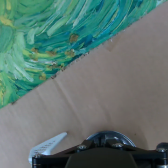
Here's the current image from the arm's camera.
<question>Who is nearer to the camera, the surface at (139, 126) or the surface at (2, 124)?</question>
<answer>surface at (139, 126)</answer>
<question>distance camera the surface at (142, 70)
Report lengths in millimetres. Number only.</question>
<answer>257</answer>
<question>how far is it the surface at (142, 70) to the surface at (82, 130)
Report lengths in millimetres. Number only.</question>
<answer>113</answer>
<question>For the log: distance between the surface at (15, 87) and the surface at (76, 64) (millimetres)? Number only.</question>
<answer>99</answer>
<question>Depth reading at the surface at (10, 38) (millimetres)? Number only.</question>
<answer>310</answer>
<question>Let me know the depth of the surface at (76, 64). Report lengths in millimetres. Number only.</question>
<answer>280</answer>
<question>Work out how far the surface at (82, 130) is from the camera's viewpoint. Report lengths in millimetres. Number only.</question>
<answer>285</answer>
